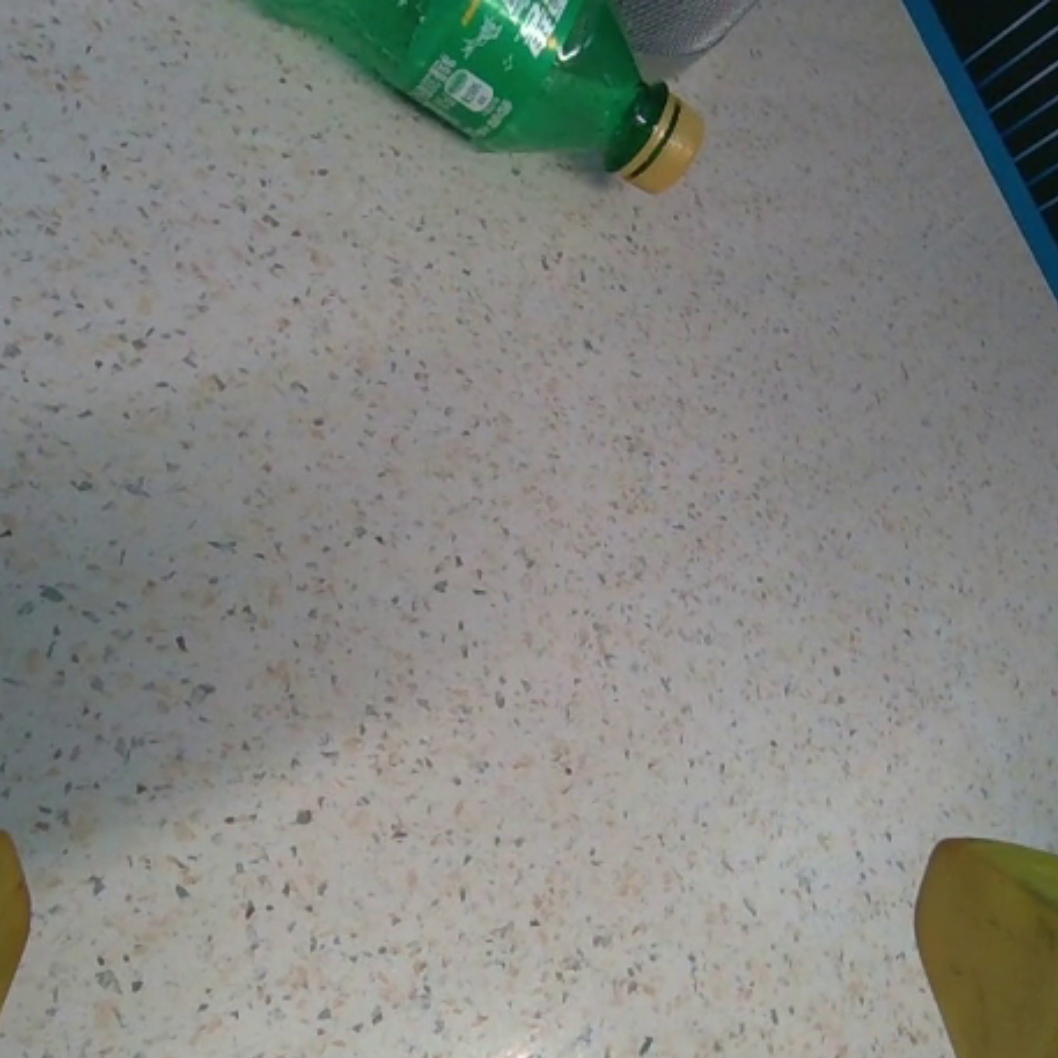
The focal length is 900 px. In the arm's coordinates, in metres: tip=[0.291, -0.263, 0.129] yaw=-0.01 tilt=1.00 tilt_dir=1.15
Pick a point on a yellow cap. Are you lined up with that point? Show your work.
Yellow cap: at (670, 151)
Going straight down, the gripper lands at: (170, 908)
Error right in the picture ~ 0.120 m
Error up in the picture ~ 0.235 m
Picture right, in the arm's axes = (cos(yaw), sin(yaw)) = (cos(-0.01), sin(-0.01)) = (1.000, -0.010)
Picture up, in the arm's axes = (-sin(yaw), cos(yaw)) = (0.010, 1.000)
Move = error right * picture right + error up * picture up = 0.120 * (1.000, -0.010) + 0.235 * (0.010, 1.000) = (0.122, 0.234) m
Goal = tip + move = (0.291, -0.263) + (0.122, 0.234) = (0.413, -0.029) m
Length of the move = sqrt(0.122**2 + 0.234**2) = 0.264 m
Lined up (within 0.02 m)? 0.264 >= 0.02, so no
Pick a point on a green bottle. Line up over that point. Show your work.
Green bottle: at (526, 75)
Going straight down, the gripper lands at: (170, 908)
Error right in the picture ~ 0.060 m
Error up in the picture ~ 0.230 m
Picture right, in the arm's axes = (cos(yaw), sin(yaw)) = (cos(-0.01), sin(-0.01)) = (1.000, -0.010)
Picture up, in the arm's axes = (-sin(yaw), cos(yaw)) = (0.010, 1.000)
Move = error right * picture right + error up * picture up = 0.060 * (1.000, -0.010) + 0.230 * (0.010, 1.000) = (0.062, 0.229) m
Goal = tip + move = (0.291, -0.263) + (0.062, 0.229) = (0.353, -0.034) m
Length of the move = sqrt(0.062**2 + 0.229**2) = 0.237 m
Already lined up (within 0.02 m)? 0.237 >= 0.02, so no
